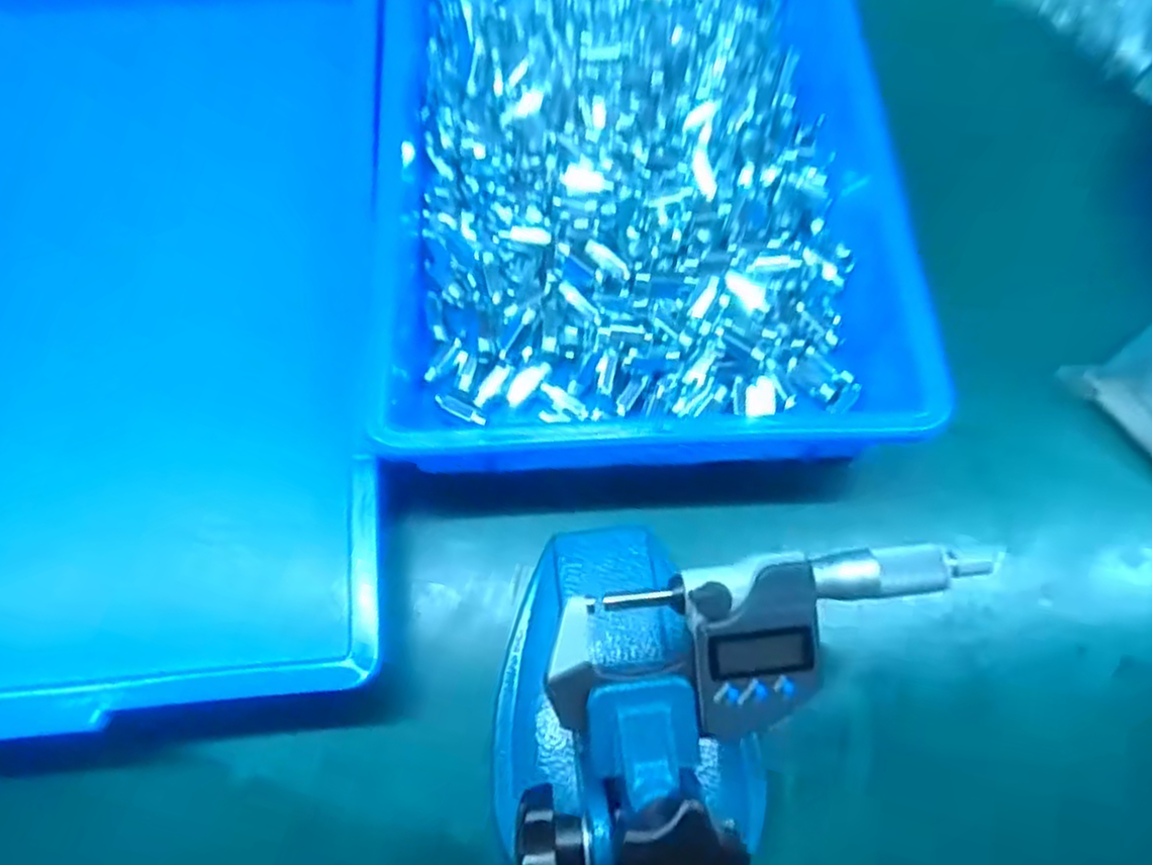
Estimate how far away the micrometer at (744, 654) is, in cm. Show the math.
Endpoints: (547, 667), (992, 569)
Physical size ≈ 15.2 cm
Size in the image = √((992 − 547)² + (667 − 569)²) = 456 px
Focal length ≈ 790 px
Depth = focal length × physical size ÷ size in the image = 790 × 15.2 ÷ 456 = 26.3 cm
